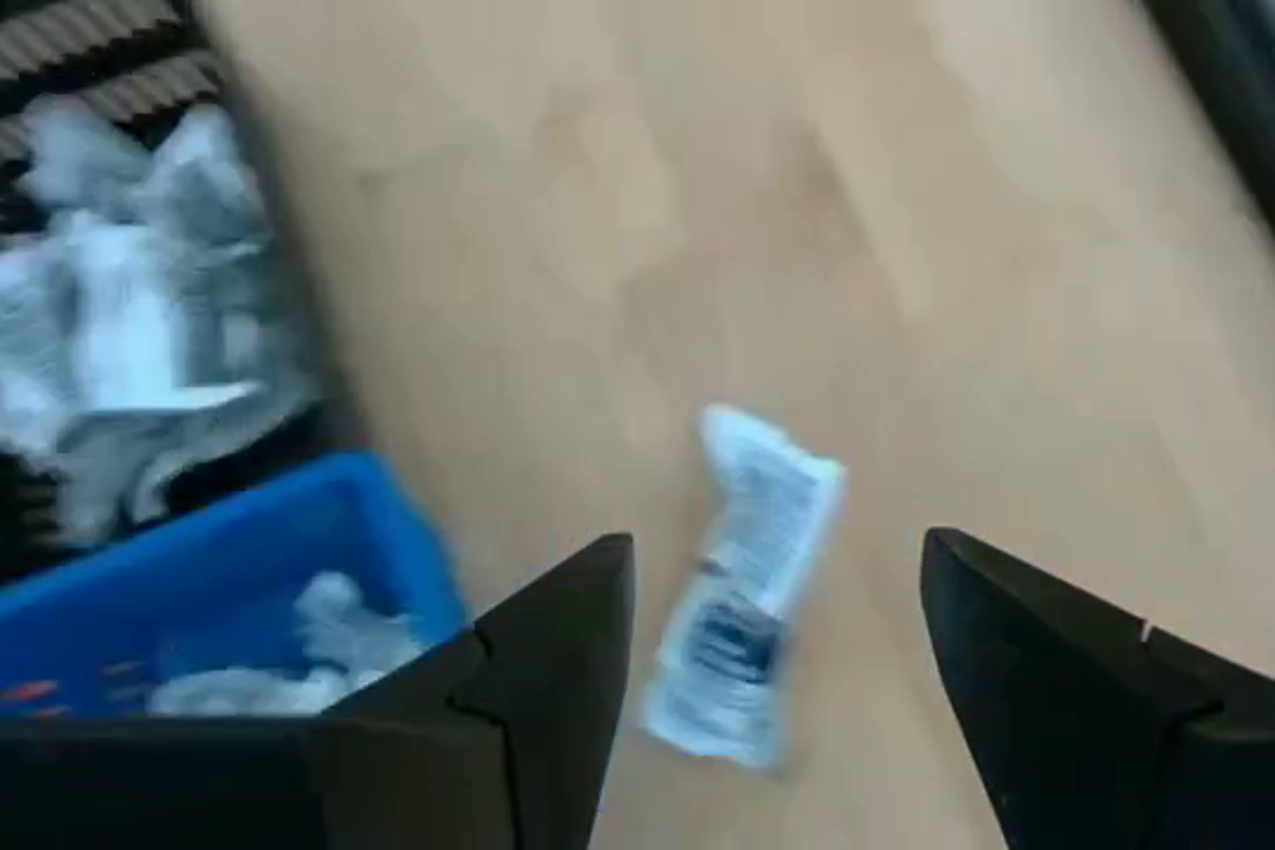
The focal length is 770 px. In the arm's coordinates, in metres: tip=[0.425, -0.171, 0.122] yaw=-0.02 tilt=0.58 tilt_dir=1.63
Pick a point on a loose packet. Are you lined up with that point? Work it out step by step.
Loose packet: at (742, 589)
Where the gripper would land: (755, 577)
Error right in the image ≈ -0.004 m
Error up in the image ≈ -0.004 m
Image right, in the arm's axes = (cos(yaw), sin(yaw)) = (cos(-0.02), sin(-0.02)) = (1.000, -0.020)
Image up, in the arm's axes = (-sin(yaw), cos(yaw)) = (0.020, 1.000)
Move = error right × image right + error up × image up = -0.004 × (1.000, -0.020) + (-0.004) × (0.020, 1.000) = (-0.004, -0.004) m
Target = tip + move = (0.425, -0.171) + (-0.004, -0.004) = (0.421, -0.175) m
Distance to move = √((-0.004)² + (-0.004)²) = 0.006 m
Lined up (within 0.02 m)? 0.006 < 0.02, so yes
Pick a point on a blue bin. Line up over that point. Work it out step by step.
Blue bin: at (204, 600)
Where the gripper would land: (755, 577)
Error right in the image ≈ -0.151 m
Error up in the image ≈ -0.008 m
Image right, in the arm's axes = (cos(yaw), sin(yaw)) = (cos(-0.02), sin(-0.02)) = (1.000, -0.020)
Image up, in the arm's axes = (-sin(yaw), cos(yaw)) = (0.020, 1.000)
Move = error right × image right + error up × image up = -0.151 × (1.000, -0.020) + (-0.008) × (0.020, 1.000) = (-0.151, -0.005) m
Target = tip + move = (0.425, -0.171) + (-0.151, -0.005) = (0.274, -0.176) m
Distance to move = √((-0.151)² + (-0.005)²) = 0.151 m
Lined up to begin with (within 0.02 m)? 0.151 ≥ 0.02, so no
